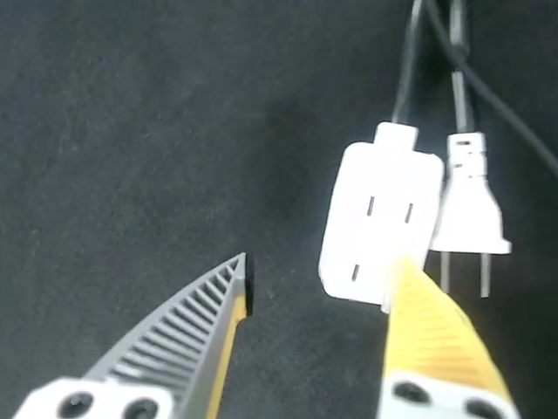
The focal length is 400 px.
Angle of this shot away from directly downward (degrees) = 12°
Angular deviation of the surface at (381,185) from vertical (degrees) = 78°
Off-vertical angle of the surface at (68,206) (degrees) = 90°
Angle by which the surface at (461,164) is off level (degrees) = 11°
